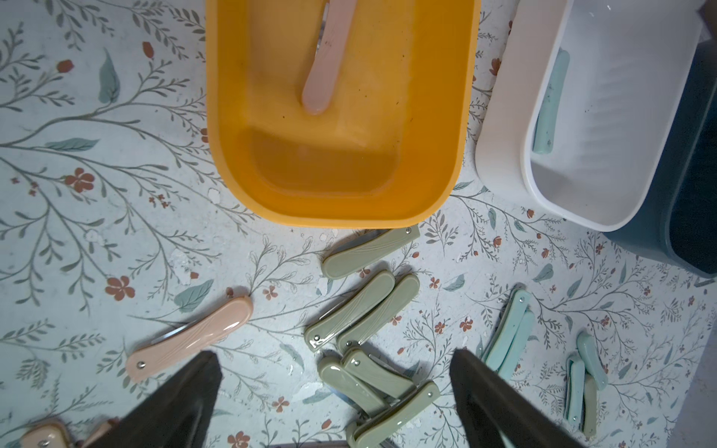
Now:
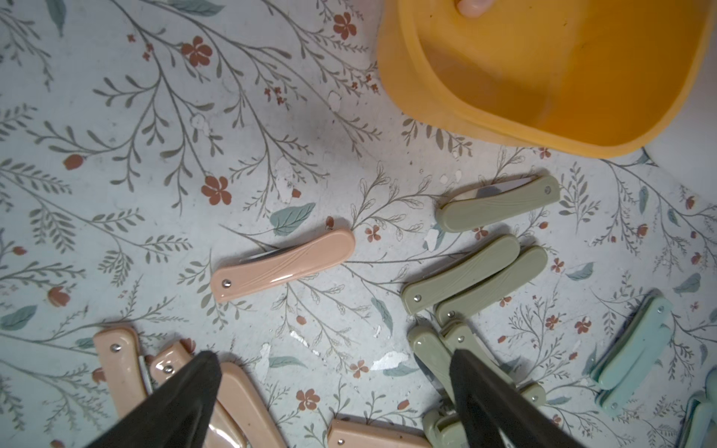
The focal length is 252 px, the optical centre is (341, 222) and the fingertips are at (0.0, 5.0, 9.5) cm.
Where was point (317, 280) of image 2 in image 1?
[227, 341]
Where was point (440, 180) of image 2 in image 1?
[320, 238]
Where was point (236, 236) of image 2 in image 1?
[145, 322]
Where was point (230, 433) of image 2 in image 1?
out of view
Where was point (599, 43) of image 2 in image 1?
[419, 119]
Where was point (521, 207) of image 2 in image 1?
[389, 247]
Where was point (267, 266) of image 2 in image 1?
[177, 341]
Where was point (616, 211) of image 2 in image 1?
[472, 231]
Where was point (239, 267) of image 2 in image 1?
[151, 348]
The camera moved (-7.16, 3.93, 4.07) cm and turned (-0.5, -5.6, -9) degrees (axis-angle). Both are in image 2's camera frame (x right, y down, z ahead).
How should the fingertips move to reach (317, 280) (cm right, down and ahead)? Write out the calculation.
Same point in image 1: (227, 341)
Lens distortion: small
Without the rotation = (227, 341) rotated by (0.5, 5.6, 9) degrees = (240, 317)
Disparity in x = 240 - 317 = -77 px
Pixels from centre = 240 - 341 = -101 px
Depth = (focal length · move right - pixels from centre · move ahead) / disparity = (252 · (-7.16) - (-101) · 4.07) / (-77) = (-1804.32 - (-411.07)) / (-77) = -1393.25 / (-77) = 18.1 cm
Right of the camera ≈ -1.7 cm
Down from the camera ≈ 3.9 cm
From the fingertips = (right, down, depth) - fingertips = (-1.7, 3.9, 18.1) - (0.0, 5.0, 9.5) = (-1.7, -1.1, 8.6) cm
Between the fingers? no
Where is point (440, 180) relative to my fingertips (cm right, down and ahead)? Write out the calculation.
Same point in image 1: (320, 238)
Lens distortion: small
Without the rotation = (320, 238) rotated by (0.5, 5.6, 9) degrees = (343, 234)
Disparity in x = 343 - 440 = -97 px
Pixels from centre = 343 - 341 = 2 px
Depth = (focal length · move right - pixels from centre · move ahead) / disparity = (252 · (-7.16) - 2 · 4.07) / (-97) = (-1804.32 - 8.14) / (-97) = -1812.46 / (-97) = 18.7 cm
Right of the camera ≈ 7.4 cm
Down from the camera ≈ -2.9 cm
From the fingertips = (right, down, depth) - fingertips = (7.4, -2.9, 18.7) - (0.0, 5.0, 9.5) = (7.4, -7.9, 9.2) cm
Between the fingers? no
